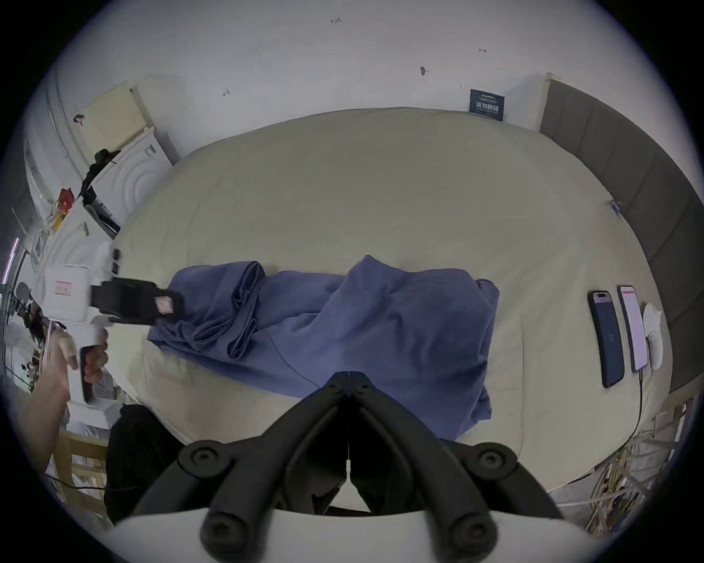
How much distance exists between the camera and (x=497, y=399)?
0.154 meters

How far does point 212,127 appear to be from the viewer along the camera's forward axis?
831 millimetres

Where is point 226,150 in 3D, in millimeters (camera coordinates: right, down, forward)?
(-540, -565, 676)

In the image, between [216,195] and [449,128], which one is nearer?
[216,195]

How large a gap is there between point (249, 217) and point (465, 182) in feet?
1.334

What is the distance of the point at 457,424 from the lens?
0.117m

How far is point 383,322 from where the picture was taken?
15.8 cm

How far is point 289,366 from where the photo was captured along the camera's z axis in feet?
0.583

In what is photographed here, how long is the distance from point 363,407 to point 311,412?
20 millimetres

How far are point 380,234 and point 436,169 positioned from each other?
0.214 metres

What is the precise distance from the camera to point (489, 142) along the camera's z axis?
41.8cm

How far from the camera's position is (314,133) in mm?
558

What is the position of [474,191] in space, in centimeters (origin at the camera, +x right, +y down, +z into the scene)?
(21.4, -15.8, 30.4)

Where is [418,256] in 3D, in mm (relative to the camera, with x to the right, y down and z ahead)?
(84, -32, 252)

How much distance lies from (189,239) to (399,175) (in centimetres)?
45.0

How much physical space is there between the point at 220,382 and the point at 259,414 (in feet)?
0.213

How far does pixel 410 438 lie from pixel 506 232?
1.031 ft

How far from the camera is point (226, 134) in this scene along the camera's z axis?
0.882 meters

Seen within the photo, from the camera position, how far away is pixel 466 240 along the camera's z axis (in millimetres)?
254

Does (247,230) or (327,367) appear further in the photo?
(247,230)

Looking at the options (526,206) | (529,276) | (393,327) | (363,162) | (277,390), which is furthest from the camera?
(363,162)

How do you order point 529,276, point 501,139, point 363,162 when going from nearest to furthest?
point 529,276 < point 363,162 < point 501,139

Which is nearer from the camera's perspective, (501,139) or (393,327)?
(393,327)
